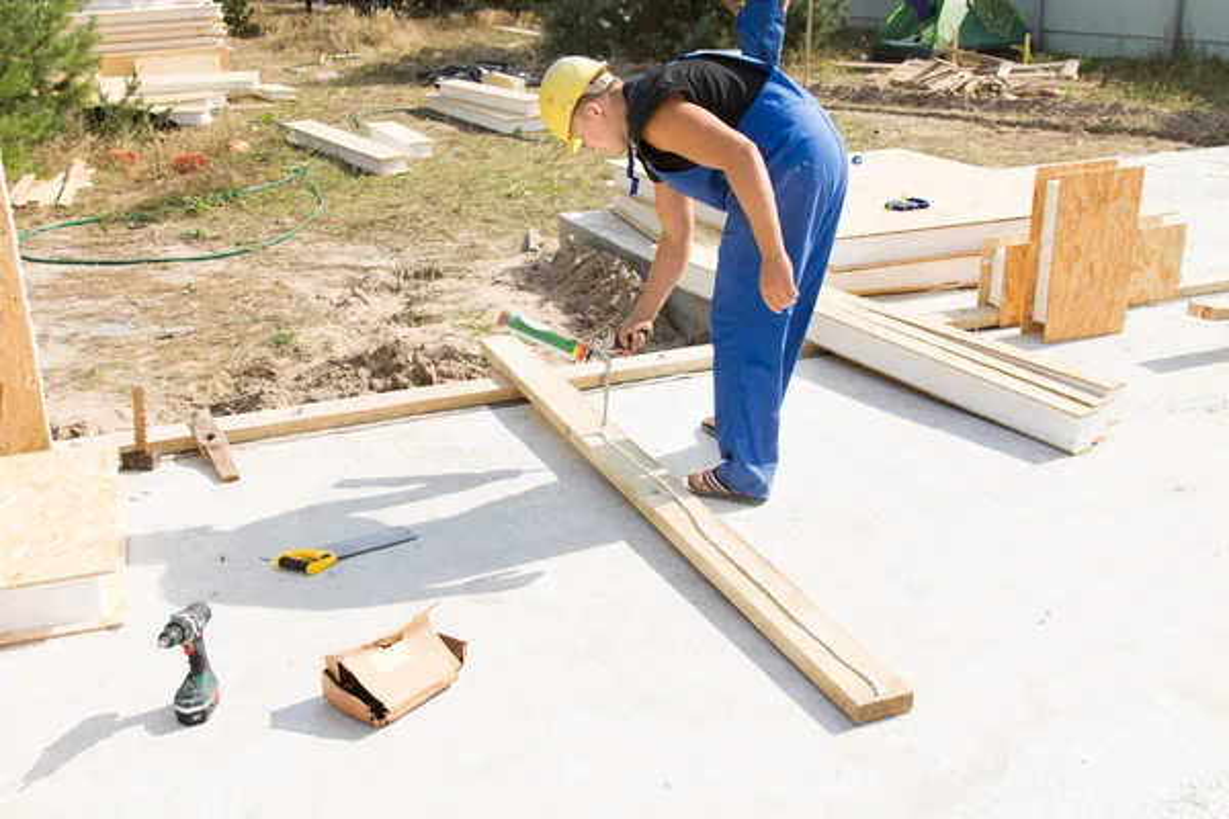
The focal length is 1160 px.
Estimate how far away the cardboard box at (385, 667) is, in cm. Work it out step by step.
Edge pixels: (329, 703), (464, 640)
Actual size ≈ 37.3 cm
Apparent size = √((464 − 329)² + (703 − 640)²) = 149 px
Depth = focal length × actual size ÷ apparent size = 1160 × 37.3 ÷ 149 = 290.4 cm
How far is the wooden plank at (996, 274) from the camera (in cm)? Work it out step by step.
Edge pixels: (1006, 235), (999, 306)
Actual size ≈ 35.1 cm
Apparent size = √((1006 − 999)² + (306 − 235)²) = 71 px
Depth = focal length × actual size ÷ apparent size = 1160 × 35.1 ÷ 71 = 573.5 cm
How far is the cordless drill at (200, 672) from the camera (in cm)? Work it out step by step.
Edge pixels: (185, 606), (196, 725)
Actual size ≈ 29.1 cm
Apparent size = √((196 − 185)² + (725 − 606)²) = 120 px
Depth = focal length × actual size ÷ apparent size = 1160 × 29.1 ÷ 120 = 281.3 cm
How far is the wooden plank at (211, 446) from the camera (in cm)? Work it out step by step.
Edge pixels: (196, 411), (231, 482)
Actual size ≈ 29.3 cm
Apparent size = √((231 − 196)² + (482 − 411)²) = 79 px
Depth = focal length × actual size ÷ apparent size = 1160 × 29.3 ÷ 79 = 430.2 cm
